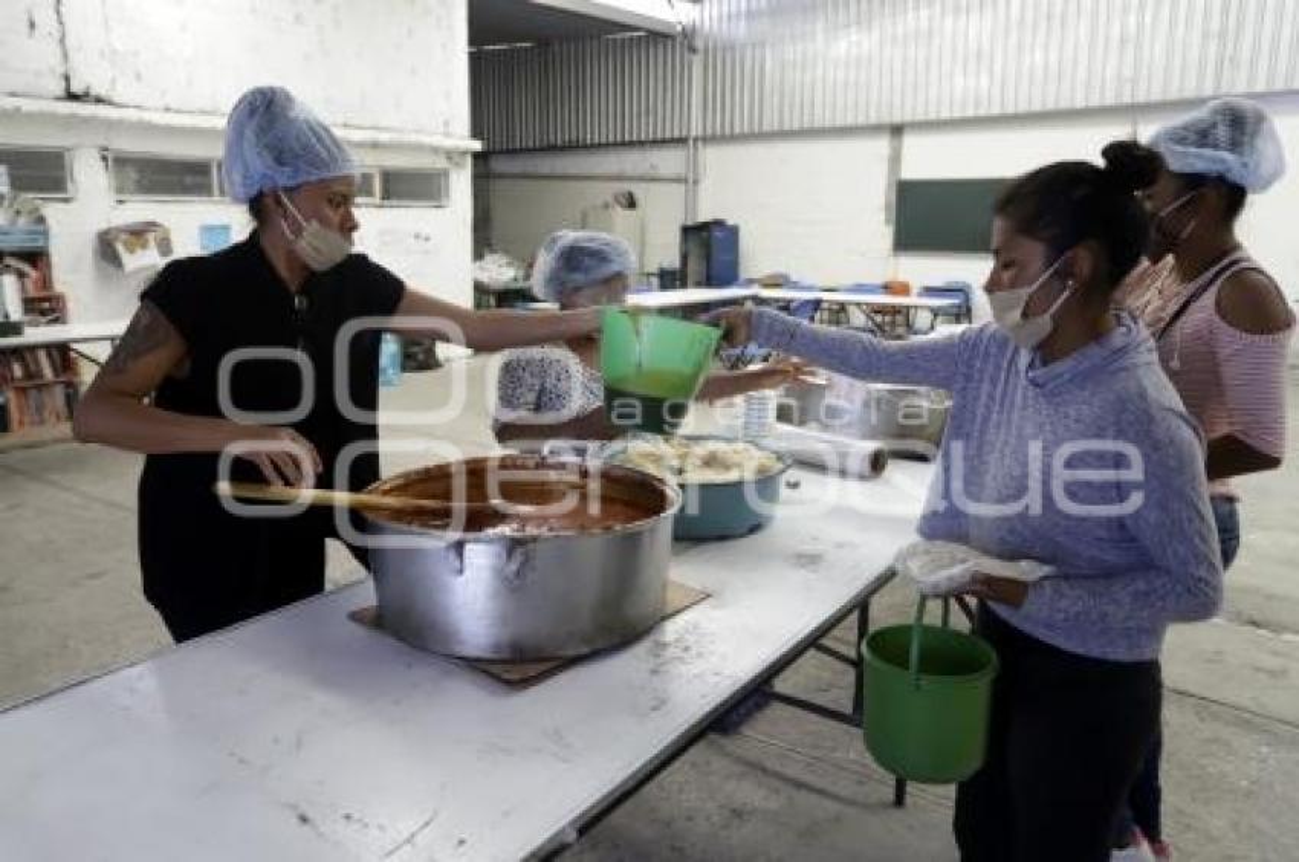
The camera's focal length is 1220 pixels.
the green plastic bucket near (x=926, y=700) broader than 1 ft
no
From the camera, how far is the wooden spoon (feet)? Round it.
It's 6 ft away.
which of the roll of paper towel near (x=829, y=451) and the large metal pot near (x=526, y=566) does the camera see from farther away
the roll of paper towel
